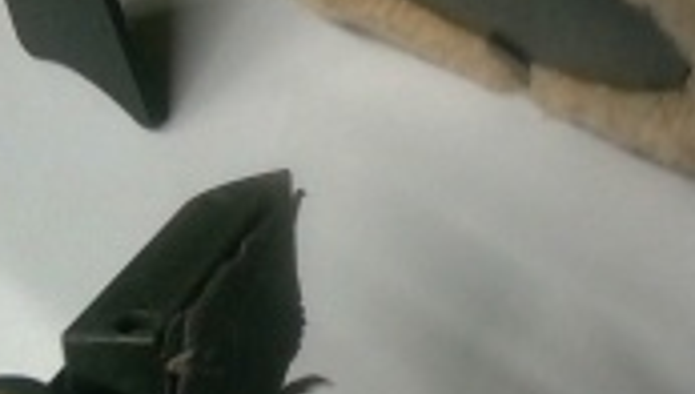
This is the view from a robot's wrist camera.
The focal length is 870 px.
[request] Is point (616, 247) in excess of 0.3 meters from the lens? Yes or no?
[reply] no
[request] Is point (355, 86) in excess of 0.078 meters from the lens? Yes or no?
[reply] yes
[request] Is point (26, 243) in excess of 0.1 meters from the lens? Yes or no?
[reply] yes
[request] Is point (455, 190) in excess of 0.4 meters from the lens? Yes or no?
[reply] no
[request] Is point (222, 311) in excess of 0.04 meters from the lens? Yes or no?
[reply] yes
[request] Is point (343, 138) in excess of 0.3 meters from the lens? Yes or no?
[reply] no
